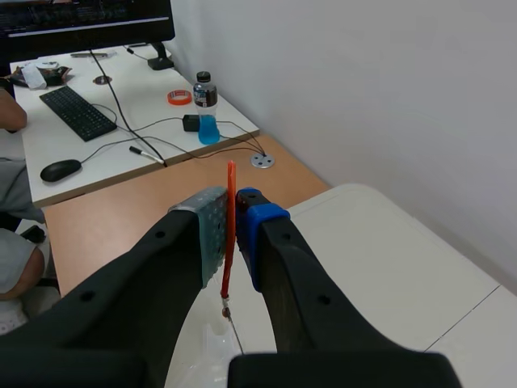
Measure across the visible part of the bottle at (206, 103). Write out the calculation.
Physical size: about 22.3 cm
Edge pixels: (203, 71), (210, 143)
Size in the image = sqrt((210 - 203)^2 + (143 - 71)^2) = 72 px
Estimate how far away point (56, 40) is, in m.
1.042
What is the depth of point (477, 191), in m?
0.551
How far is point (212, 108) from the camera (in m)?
0.942
